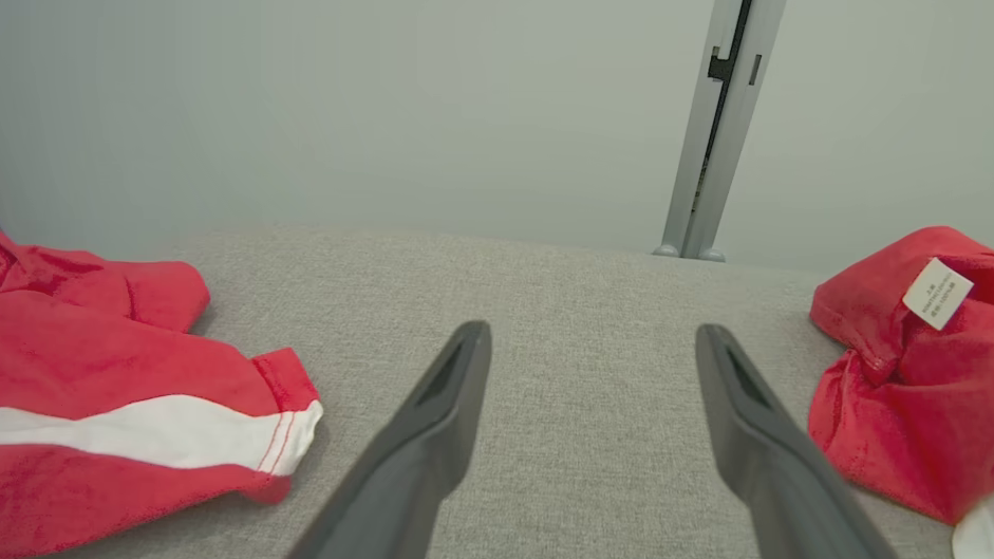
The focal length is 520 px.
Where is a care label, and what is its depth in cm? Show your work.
Pixel: (936, 295)
Edge pixels: (920, 316), (953, 271)
Size in the image = sqrt((953 - 920)^2 + (316 - 271)^2) = 56 px
Physical size: about 2.5 cm
Distance from the camera = focal length * physical size / size in the image = 520 * 2.5 / 56 = 23.2 cm
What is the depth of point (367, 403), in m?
0.245
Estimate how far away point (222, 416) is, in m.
0.204
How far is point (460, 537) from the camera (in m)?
0.195
